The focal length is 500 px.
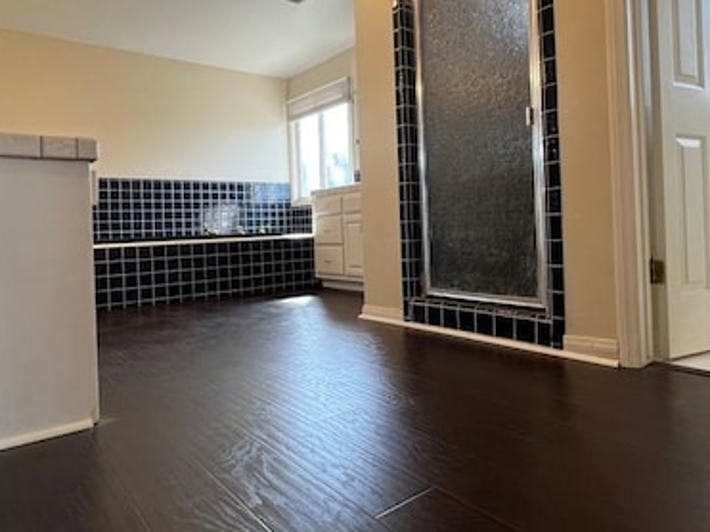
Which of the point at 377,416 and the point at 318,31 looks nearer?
the point at 377,416

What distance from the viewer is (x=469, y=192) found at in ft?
7.56

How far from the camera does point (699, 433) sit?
1.18 m

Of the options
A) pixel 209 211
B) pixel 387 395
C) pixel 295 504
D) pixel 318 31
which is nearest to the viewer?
pixel 295 504

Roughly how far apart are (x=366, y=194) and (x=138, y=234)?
273cm

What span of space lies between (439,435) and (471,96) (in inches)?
62.8

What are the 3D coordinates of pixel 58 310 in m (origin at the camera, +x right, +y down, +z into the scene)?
(-0.74, 0.11, 1.27)

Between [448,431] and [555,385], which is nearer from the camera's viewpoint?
[448,431]

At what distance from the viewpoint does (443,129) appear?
2.40m

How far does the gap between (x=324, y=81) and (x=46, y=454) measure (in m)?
4.35

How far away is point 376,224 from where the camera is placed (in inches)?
108

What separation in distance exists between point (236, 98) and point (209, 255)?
74.6 inches

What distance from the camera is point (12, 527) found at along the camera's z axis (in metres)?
0.89

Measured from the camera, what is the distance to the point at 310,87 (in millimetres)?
5050

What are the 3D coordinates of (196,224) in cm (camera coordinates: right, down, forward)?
(-156, -42, 492)

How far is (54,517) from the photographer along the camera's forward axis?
0.91 meters

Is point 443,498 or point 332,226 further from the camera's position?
point 332,226

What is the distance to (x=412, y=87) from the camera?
2.51 meters

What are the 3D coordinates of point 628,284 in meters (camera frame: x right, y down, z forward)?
(0.92, 0.05, 1.71)

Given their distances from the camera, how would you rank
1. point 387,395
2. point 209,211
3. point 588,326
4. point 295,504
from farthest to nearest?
1. point 209,211
2. point 588,326
3. point 387,395
4. point 295,504

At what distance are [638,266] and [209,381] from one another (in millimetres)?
1485

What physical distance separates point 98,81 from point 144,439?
4.09 m

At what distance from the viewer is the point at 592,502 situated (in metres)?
0.91
